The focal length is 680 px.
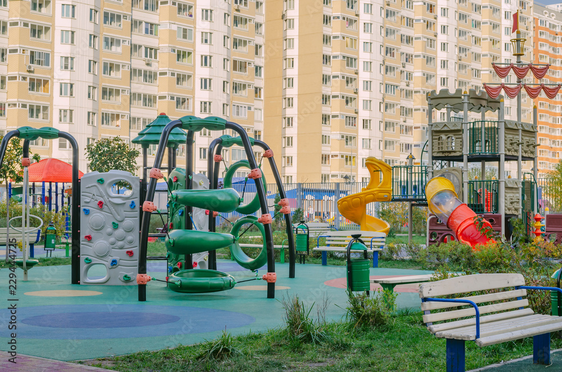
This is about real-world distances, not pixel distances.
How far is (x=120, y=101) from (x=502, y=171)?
5027cm

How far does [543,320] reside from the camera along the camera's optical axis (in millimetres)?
7605

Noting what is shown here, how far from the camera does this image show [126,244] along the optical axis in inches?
590

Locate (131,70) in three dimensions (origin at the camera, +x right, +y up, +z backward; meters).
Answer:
(-15.27, 11.82, -69.56)

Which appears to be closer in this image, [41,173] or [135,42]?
[41,173]

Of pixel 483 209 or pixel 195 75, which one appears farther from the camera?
pixel 195 75

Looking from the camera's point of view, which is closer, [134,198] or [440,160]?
[134,198]

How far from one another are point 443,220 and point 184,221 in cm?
1157

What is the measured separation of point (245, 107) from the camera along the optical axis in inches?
3083

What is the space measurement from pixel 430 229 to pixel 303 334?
1655 centimetres

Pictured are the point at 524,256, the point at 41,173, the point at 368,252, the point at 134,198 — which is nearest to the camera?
the point at 524,256

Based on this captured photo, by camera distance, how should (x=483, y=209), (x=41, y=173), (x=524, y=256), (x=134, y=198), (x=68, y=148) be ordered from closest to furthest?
(x=524, y=256) → (x=134, y=198) → (x=483, y=209) → (x=41, y=173) → (x=68, y=148)

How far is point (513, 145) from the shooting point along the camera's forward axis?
2500 centimetres

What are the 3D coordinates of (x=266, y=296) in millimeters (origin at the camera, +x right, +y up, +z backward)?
(-293, -2172, -13367)

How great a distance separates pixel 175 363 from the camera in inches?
282

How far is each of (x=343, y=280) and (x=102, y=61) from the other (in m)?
55.4

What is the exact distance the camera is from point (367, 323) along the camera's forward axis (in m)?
9.34

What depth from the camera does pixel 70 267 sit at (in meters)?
19.0

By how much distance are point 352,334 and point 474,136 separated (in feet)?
58.3

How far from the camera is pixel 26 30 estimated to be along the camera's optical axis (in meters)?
61.6

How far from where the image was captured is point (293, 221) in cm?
3644

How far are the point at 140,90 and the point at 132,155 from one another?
24291mm

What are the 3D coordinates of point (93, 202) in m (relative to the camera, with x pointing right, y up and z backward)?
(-4.14, -0.35, -14.97)
